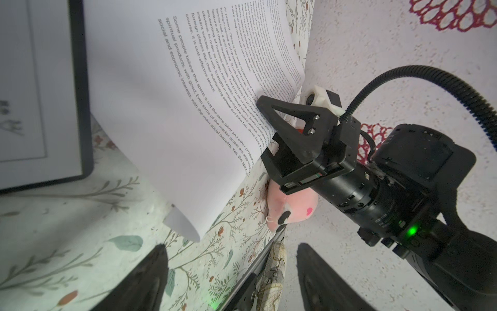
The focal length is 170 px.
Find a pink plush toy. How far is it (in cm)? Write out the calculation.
Position in the image: (290, 209)
Edges: (267, 204), (311, 214)
Span in the image = sqrt((311 - 267)**2 + (214 - 204)**2) = 45 px
Physical span ~ 7.3 cm
Distance = focal length * physical span / span in the image = 170 * 7.3 / 45 = 27.6 cm
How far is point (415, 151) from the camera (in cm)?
17.1
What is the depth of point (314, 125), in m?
0.174
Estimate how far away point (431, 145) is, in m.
0.167
